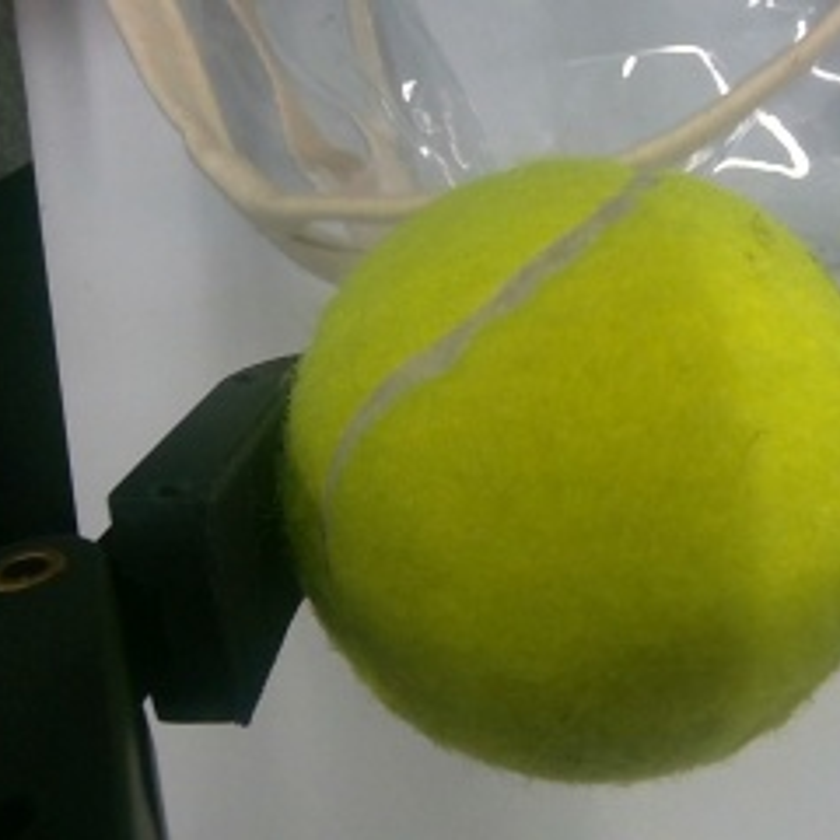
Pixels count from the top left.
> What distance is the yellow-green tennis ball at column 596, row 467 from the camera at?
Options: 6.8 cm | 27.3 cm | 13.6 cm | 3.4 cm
6.8 cm
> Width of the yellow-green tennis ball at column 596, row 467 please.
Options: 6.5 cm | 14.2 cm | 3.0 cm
6.5 cm
